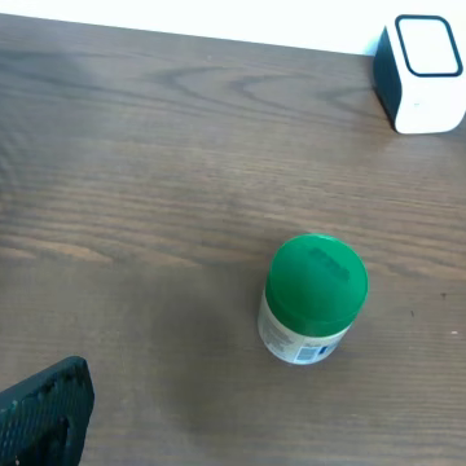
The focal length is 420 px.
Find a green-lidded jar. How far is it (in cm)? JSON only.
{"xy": [315, 295], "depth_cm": 26.5}
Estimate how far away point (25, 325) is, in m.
0.310
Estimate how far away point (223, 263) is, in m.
0.364
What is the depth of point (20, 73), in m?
0.464
